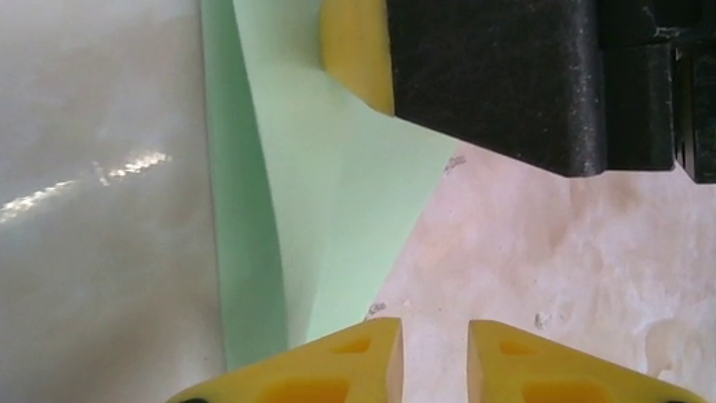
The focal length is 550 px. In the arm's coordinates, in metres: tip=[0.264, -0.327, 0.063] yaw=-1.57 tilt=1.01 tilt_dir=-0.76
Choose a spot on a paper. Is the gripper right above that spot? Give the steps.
Paper: at (276, 170)
Where the gripper would land: (282, 322)
Offset right in the image ≈ -0.004 m
Offset up in the image ≈ 0.035 m
Image right, in the arm's axes = (cos(yaw), sin(yaw)) = (cos(-1.57), sin(-1.57)) = (0.001, -1.000)
Image up, in the arm's axes = (-sin(yaw), cos(yaw)) = (1.000, 0.001)
Move = offset right × image right + offset up × image up = -0.004 × (0.001, -1.000) + 0.035 × (1.000, 0.001) = (0.035, 0.004) m
New position = tip + move = (0.264, -0.327) + (0.035, 0.004) = (0.299, -0.323) m
Length of the move = √(0.035² + 0.004²) = 0.035 m
Lined up (within 0.02 m)? 0.035 ≥ 0.02, so no
